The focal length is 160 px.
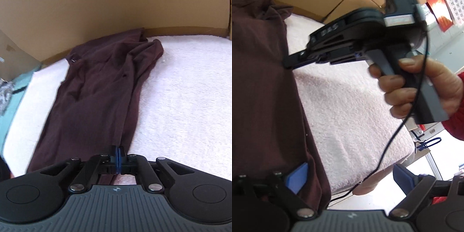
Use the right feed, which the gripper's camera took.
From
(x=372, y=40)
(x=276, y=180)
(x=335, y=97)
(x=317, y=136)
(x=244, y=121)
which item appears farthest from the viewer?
(x=335, y=97)

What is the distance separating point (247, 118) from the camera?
0.13m

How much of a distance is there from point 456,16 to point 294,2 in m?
0.79

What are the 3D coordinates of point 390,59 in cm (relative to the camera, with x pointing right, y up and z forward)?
(4.4, 6.0, 16.0)

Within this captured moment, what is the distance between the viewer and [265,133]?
135 mm

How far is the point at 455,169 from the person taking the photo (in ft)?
5.87

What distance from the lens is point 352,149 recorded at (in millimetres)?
215

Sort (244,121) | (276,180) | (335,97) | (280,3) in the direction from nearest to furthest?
(276,180), (244,121), (335,97), (280,3)

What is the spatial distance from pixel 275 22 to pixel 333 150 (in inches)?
9.30

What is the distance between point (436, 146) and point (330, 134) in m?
2.20

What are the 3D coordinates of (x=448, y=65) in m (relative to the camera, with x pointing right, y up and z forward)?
(0.650, 0.341, 0.867)

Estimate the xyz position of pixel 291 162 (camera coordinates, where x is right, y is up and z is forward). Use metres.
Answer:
(-0.054, -0.043, 0.140)

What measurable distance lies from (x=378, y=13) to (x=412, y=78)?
7.5cm

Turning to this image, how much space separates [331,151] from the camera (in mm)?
191

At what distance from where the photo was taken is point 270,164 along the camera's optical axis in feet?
0.40

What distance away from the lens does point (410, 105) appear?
0.16 m

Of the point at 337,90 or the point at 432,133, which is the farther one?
the point at 432,133

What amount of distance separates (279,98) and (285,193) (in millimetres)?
122

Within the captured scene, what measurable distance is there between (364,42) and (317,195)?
160 mm

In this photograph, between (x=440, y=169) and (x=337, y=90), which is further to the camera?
(x=440, y=169)

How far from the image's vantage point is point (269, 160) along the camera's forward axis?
0.12m

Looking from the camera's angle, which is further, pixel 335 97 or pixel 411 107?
pixel 335 97

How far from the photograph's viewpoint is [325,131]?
0.666ft
